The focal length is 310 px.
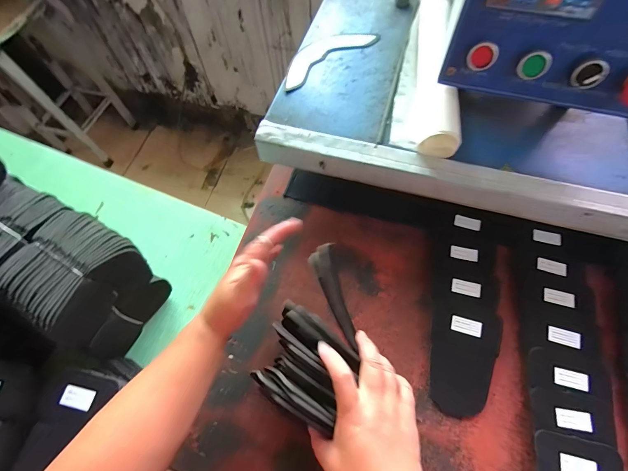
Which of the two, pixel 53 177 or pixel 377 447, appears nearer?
pixel 377 447

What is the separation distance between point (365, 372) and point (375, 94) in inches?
15.92

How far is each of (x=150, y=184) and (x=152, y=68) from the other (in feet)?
1.819

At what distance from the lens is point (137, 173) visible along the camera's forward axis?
63.99 inches

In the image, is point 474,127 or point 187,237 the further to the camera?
point 187,237

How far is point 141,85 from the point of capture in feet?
5.217

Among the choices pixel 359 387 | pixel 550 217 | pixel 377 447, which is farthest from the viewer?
pixel 550 217

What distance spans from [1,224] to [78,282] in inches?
6.27

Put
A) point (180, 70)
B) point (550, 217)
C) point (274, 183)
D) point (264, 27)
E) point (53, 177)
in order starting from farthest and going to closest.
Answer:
point (180, 70) → point (264, 27) → point (53, 177) → point (274, 183) → point (550, 217)

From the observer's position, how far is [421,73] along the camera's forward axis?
1.564ft

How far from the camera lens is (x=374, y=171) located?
1.512ft

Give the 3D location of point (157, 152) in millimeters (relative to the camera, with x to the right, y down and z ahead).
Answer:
(-798, -423, 1603)

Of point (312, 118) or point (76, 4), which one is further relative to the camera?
point (76, 4)

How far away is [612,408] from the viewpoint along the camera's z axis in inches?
15.46

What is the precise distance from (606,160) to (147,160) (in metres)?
1.754

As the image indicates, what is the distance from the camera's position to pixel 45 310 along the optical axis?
15.21 inches

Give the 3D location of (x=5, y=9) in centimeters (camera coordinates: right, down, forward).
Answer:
(-113.3, -83.0, 115.2)

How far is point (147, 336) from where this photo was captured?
55.1 cm

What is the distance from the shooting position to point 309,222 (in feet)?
1.784

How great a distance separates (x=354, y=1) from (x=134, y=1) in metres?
1.074

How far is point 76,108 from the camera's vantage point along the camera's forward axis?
1616mm

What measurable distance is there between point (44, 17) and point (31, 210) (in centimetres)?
128.8

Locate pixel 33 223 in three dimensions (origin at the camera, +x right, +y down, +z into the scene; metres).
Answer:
(-0.395, -0.017, 0.442)
